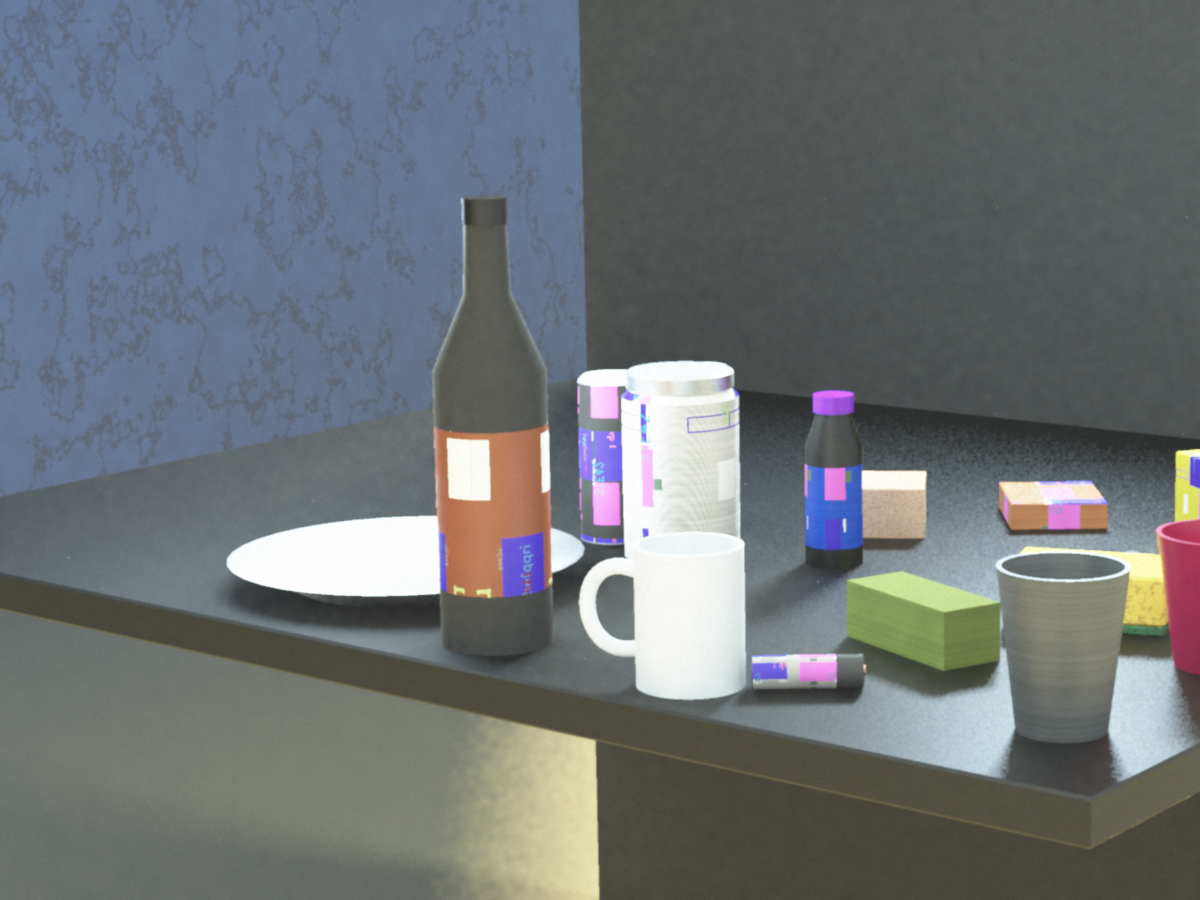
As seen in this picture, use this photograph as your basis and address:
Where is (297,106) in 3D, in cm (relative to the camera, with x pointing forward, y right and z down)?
(554.4, -62.0, -70.4)

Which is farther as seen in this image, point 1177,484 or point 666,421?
point 1177,484

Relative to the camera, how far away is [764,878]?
2933 mm

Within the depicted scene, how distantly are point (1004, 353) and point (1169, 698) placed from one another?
1006mm

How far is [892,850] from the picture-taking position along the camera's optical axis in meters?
2.816

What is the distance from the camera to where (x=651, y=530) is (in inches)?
79.48

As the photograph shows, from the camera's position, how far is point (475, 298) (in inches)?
69.93

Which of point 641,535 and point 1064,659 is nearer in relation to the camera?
point 1064,659

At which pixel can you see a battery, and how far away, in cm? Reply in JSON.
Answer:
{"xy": [808, 671], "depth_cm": 169.0}

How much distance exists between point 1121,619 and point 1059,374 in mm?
1051

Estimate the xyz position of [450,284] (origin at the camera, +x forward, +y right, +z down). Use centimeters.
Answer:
(615.0, -34.0, -37.6)

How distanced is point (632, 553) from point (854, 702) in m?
0.401

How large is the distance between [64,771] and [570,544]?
1797 millimetres

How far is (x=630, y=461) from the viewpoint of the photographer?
2.025 m

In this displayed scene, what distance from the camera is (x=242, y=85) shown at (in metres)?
5.363

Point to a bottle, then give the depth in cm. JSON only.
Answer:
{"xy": [833, 485], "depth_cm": 201.2}

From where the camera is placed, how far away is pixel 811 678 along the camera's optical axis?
5.545 ft

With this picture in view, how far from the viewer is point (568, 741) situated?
373.5 cm

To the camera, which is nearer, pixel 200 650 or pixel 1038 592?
pixel 1038 592
